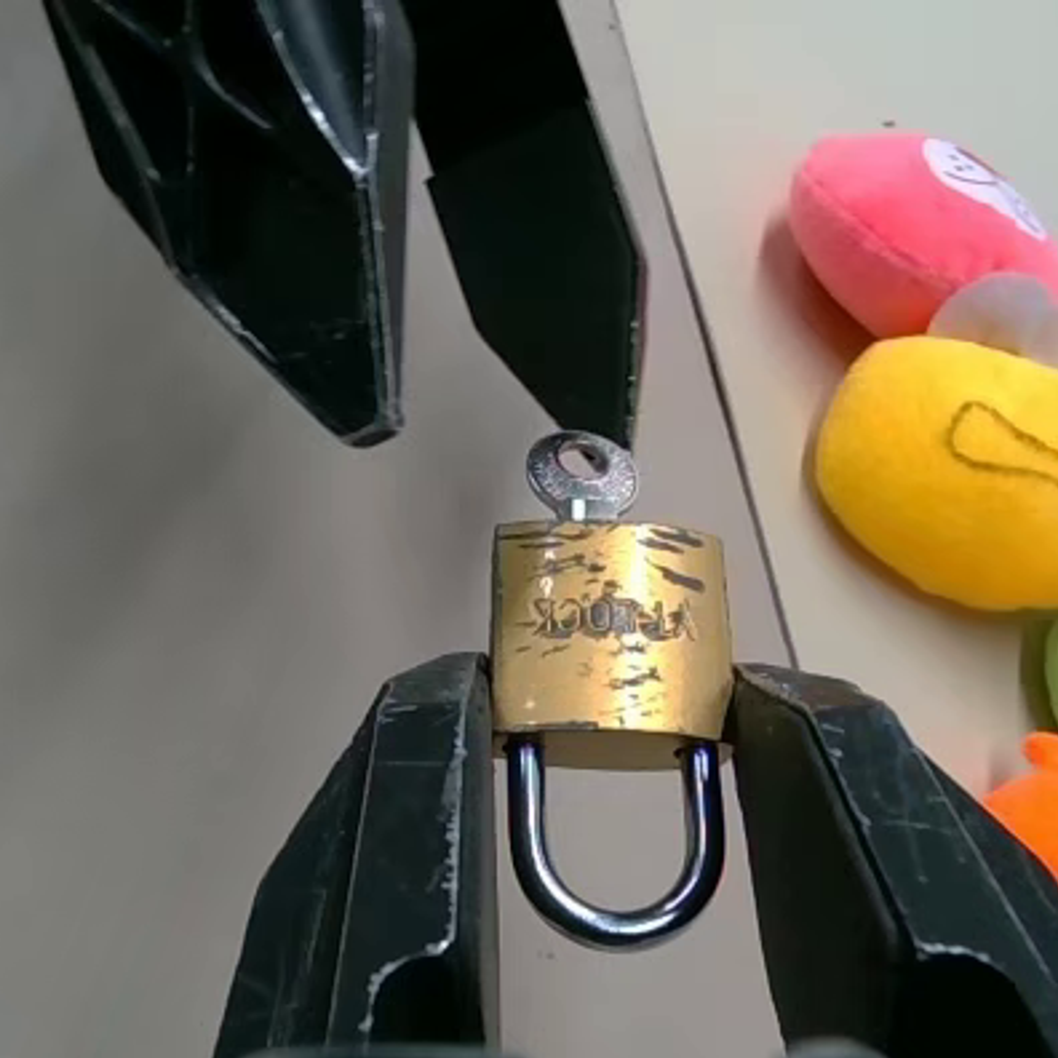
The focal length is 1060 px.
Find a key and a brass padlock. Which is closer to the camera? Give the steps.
Key: at (583, 476), depth ≈ 12.5 cm
Brass padlock: at (610, 663), depth ≈ 10.5 cm
Comparison: 10.5 < 12.5
Closer to the camera: brass padlock
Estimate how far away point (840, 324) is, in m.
0.332
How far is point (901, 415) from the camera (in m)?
0.275
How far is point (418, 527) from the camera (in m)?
0.219
